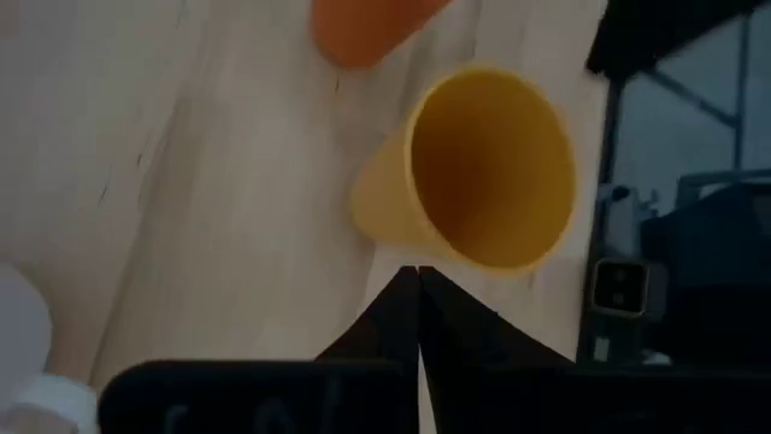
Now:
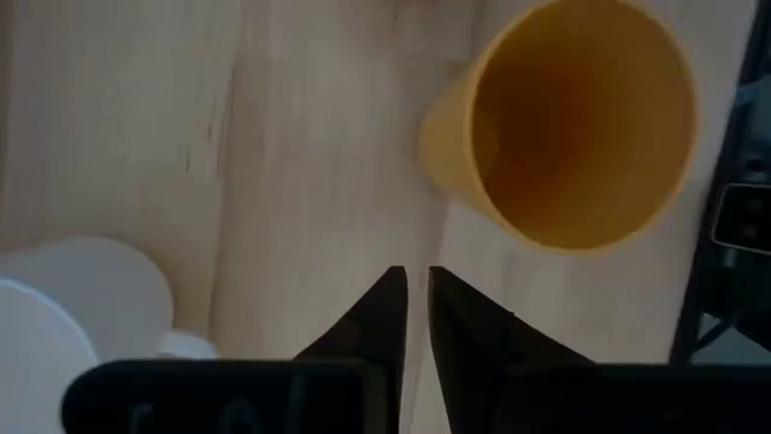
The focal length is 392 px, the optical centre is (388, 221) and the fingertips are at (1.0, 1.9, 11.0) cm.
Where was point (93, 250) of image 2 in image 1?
out of view
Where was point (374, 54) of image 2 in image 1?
[315, 116]
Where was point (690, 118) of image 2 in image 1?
[570, 184]
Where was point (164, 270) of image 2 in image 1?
[51, 305]
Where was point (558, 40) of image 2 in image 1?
[471, 108]
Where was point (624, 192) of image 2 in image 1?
[525, 230]
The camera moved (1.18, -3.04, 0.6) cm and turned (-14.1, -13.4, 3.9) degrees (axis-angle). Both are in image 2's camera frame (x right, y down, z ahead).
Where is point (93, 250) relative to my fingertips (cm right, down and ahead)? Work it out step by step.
Match in image 1: out of view, so can't triangulate
Depth ≈ 19.1 cm
Right of the camera ≈ -14.6 cm
Down from the camera ≈ 1.4 cm
From the fingertips = (right, down, depth) - fingertips = (-14.6, 1.4, 19.1) - (1.0, 1.9, 11.0) = (-15.6, -0.5, 8.1) cm
Between the fingers? no
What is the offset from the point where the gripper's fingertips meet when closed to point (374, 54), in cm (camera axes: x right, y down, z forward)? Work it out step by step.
Match in image 1: (315, 116)
Lens distortion: small
With the camera's turn undone = (315, 116) rotated by (14.1, 13.4, -3.9) degrees = (394, 9)
Disparity in y = 9 - 54 = -45 px
Pixels from centre = 9 - 221 = -212 px
Depth = (focal length · move down - pixels from centre · move ahead) / disparity = (392 · (-3.04) - (-212) · 0.6) / (-45) = (-1191.68 - (-127.2)) / (-45) = -1064.48 / (-45) = 23.7 cm
Right of the camera = (x - centre x) · depth / focal length = (374 - 388) · 23.7 / 392 = -0.8 cm
Down from the camera = (y - centre y) · depth / focal length = (54 - 221) · 23.7 / 392 = -10.1 cm
From the fingertips = (right, down, depth) - fingertips = (-0.8, -10.1, 23.7) - (1.0, 1.9, 11.0) = (-1.8, -12.0, 12.7) cm
Between the fingers? no
